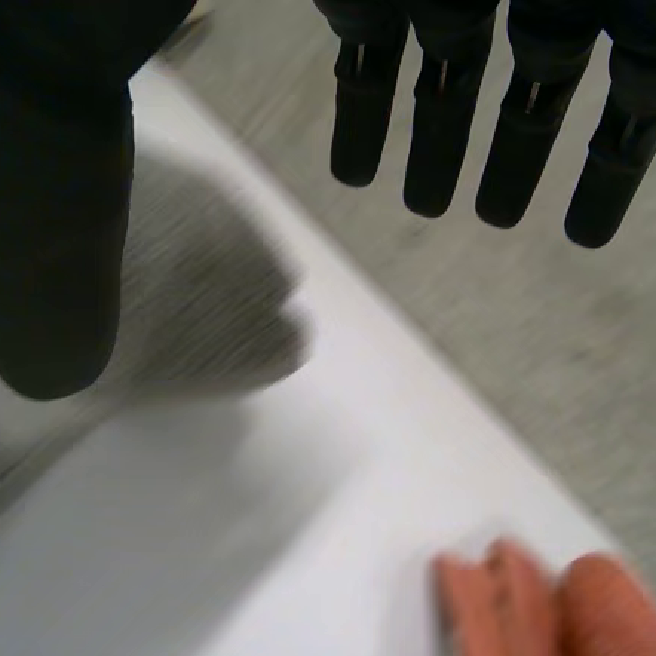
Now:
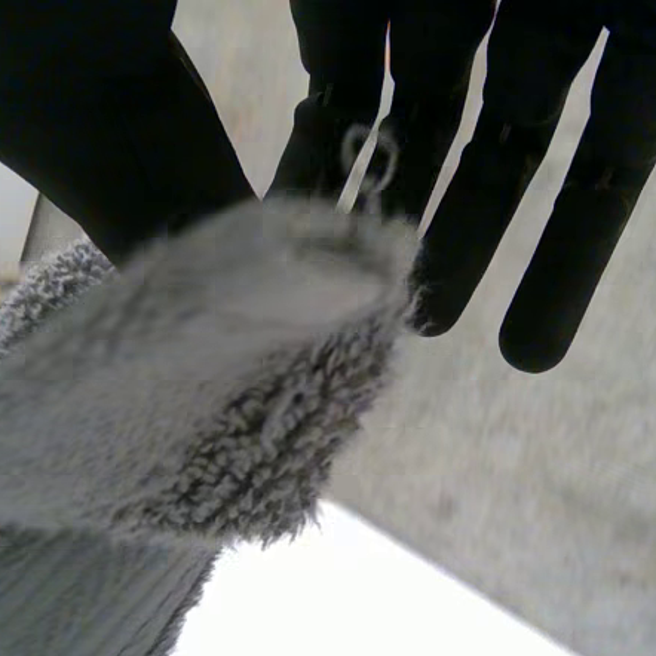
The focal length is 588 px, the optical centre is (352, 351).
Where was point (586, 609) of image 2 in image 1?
[528, 377]
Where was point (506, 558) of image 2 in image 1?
[463, 307]
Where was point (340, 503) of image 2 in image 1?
[295, 204]
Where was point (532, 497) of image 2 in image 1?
[516, 247]
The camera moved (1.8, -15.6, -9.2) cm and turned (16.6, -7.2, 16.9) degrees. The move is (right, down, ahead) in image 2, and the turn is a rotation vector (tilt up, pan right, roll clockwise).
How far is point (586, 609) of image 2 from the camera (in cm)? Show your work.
Match in image 1: (528, 377)
Lens distortion: small
Without the rotation = (528, 377) rotated by (-16.6, 7.2, -16.9) degrees = (648, 487)
Parallax in y = 487 - 609 = -122 px
Pixels from centre = 487 - 351 = 136 px
Depth = (focal length · move down - pixels from centre · move ahead) / parallax = (588 · (-15.6) - 136 · (-9.2)) / (-122) = (-9172.8 - (-1251.2)) / (-122) = -7921.6 / (-122) = 64.9 cm
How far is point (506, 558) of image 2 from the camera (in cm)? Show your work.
Match in image 1: (463, 307)
Lens distortion: small
Without the rotation = (463, 307) rotated by (-16.6, 7.2, -16.9) degrees = (550, 435)
Parallax in y = 435 - 558 = -123 px
Pixels from centre = 435 - 351 = 84 px
Depth = (focal length · move down - pixels from centre · move ahead) / parallax = (588 · (-15.6) - 84 · (-9.2)) / (-123) = (-9172.8 - (-772.8)) / (-123) = -8400 / (-123) = 68.3 cm
